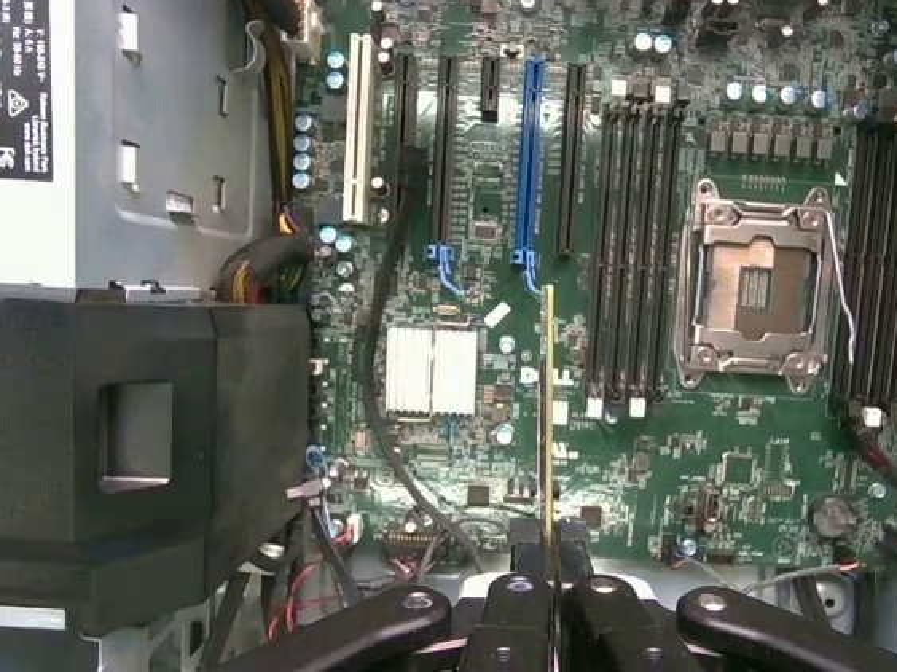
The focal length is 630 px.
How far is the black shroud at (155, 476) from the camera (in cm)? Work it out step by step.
Physical size: about 9.9 cm
Endpoints: (155, 303), (155, 618)
Size in the image = 618 - 303 = 315 px
Depth = focal length * physical size / size in the image = 630 * 9.9 / 315 = 19.8 cm
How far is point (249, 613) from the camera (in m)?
0.276
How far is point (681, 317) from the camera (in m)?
0.310
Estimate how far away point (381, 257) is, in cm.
30.9
